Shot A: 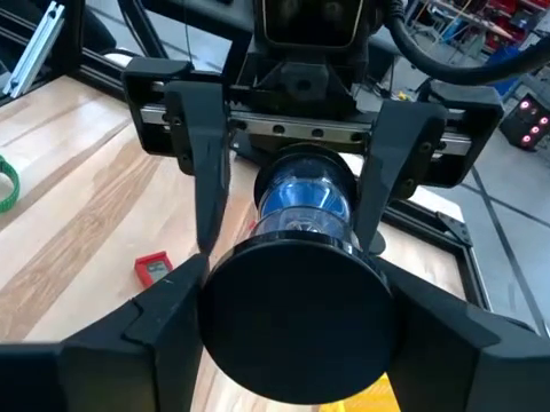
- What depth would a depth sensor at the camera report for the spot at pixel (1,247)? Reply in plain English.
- Along the camera's viewing axis, the spot at pixel (1,247) is 34.5 centimeters out.
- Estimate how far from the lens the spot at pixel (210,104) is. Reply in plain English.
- The distance from the camera to the spot at pixel (210,104) is 16.8 centimeters.
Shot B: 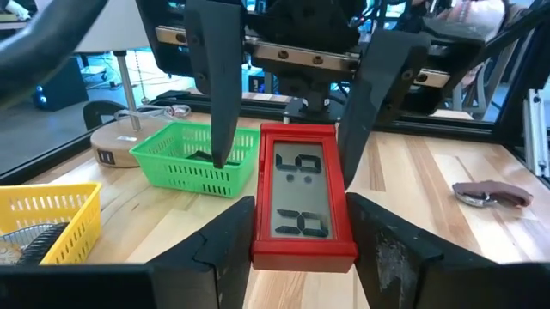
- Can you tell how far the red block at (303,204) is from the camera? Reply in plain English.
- The red block at (303,204) appears at a camera distance of 10.3 centimeters.
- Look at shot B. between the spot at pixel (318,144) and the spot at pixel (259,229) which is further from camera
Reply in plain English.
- Of the pair the spot at pixel (318,144) and the spot at pixel (259,229), the one farther out is the spot at pixel (318,144).
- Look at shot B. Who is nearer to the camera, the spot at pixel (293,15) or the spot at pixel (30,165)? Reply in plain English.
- Of the spot at pixel (293,15) and the spot at pixel (30,165), the one in front from the camera's view is the spot at pixel (293,15).
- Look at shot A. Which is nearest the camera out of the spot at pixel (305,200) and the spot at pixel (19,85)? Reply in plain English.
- Between the spot at pixel (305,200) and the spot at pixel (19,85), the one that comes first in depth is the spot at pixel (305,200).
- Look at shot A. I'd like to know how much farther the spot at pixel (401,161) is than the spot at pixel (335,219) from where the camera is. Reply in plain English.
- The offset in depth of the spot at pixel (401,161) relative to the spot at pixel (335,219) is 5.1 centimeters.
